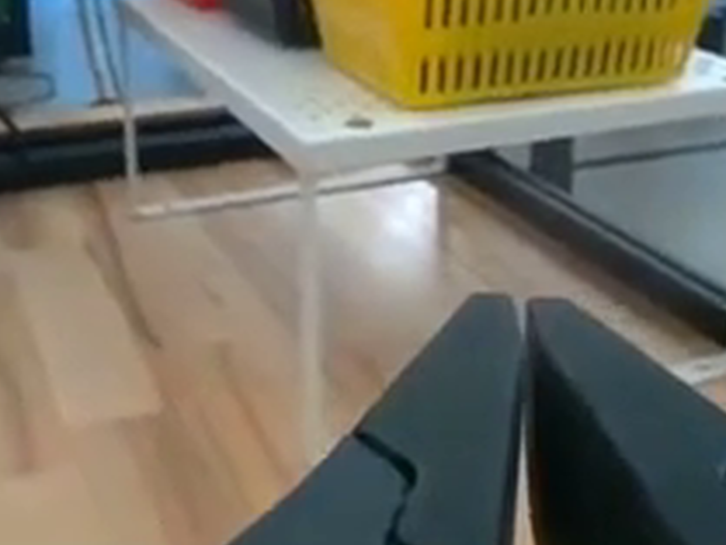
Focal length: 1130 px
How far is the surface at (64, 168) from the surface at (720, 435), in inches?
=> 28.4 inches
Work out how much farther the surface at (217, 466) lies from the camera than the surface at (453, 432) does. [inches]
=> 14.9 inches
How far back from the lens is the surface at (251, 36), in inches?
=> 21.0 inches
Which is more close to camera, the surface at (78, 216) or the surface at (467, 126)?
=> the surface at (467, 126)
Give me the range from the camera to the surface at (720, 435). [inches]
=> 2.9 inches
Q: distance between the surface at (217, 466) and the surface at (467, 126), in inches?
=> 6.6 inches
